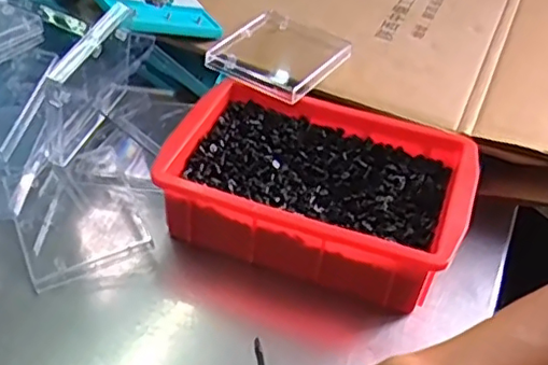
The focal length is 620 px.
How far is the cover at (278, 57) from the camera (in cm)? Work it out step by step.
Edges: (204, 65), (351, 46)
True span: about 12.1 cm
Apparent span = sqrt((351 - 204)^2 + (65 - 46)^2) = 148 px
Depth = focal length * true span / apparent span = 620 * 12.1 / 148 = 50.7 cm
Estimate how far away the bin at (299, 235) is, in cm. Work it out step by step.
Edges: (166, 139), (463, 237)
True span: about 22.8 cm
Apparent span = sqrt((463 - 166)^2 + (237 - 139)^2) = 313 px
Depth = focal length * true span / apparent span = 620 * 22.8 / 313 = 45.2 cm
